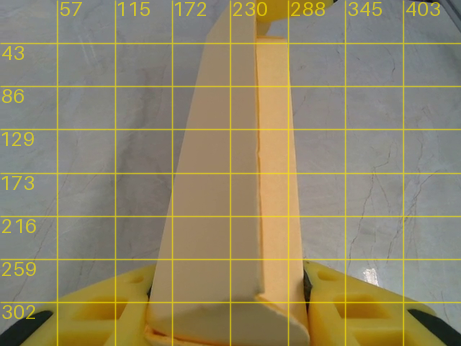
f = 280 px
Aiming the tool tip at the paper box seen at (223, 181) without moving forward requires 0.1 inches left and 1.4 inches up.
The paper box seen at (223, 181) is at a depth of 3.1 inches.
